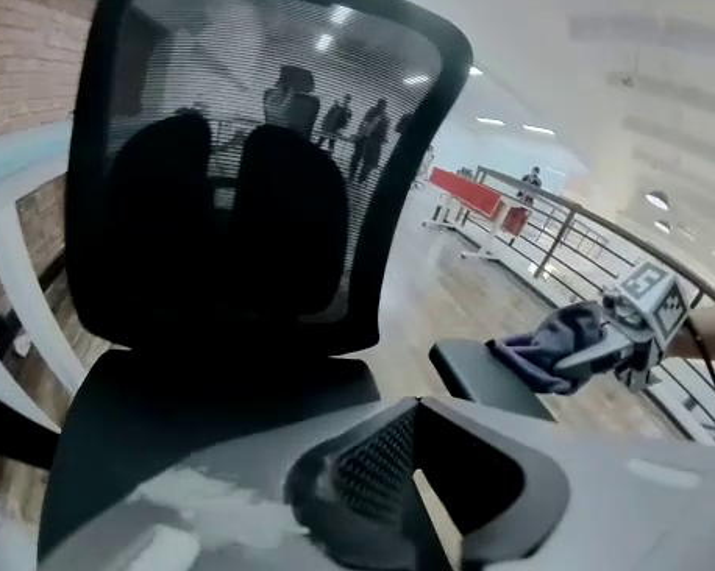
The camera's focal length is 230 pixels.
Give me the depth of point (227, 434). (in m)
Roughly 0.277 metres.
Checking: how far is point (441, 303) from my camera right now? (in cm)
151.2 centimetres or so.
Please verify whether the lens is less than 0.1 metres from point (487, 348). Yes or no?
No.
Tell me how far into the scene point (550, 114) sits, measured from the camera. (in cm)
I'd estimate 223.6 centimetres.
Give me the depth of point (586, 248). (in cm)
Close to 169.9 centimetres.
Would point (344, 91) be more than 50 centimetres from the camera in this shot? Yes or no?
No.
